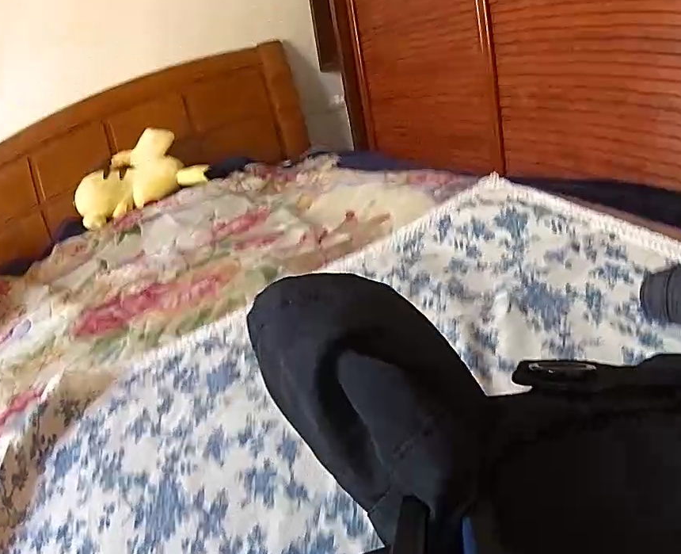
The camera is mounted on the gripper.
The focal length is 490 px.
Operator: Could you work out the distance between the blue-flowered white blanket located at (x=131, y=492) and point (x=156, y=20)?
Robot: 1.799 m.
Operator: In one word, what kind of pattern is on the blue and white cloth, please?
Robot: Floral
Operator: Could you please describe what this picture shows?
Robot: The picture shows a bed with colourful covers and a wooden headboard beside reddish-brown wooden panels, with a black fabric-covered object in the foreground.
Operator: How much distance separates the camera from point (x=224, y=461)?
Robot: 0.424 m.
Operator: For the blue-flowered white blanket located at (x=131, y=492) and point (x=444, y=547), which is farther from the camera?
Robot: The blue-flowered white blanket located at (x=131, y=492).
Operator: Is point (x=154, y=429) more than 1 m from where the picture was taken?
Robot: No.
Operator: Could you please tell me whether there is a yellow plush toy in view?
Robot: Yes, there is a yellow plush toy.
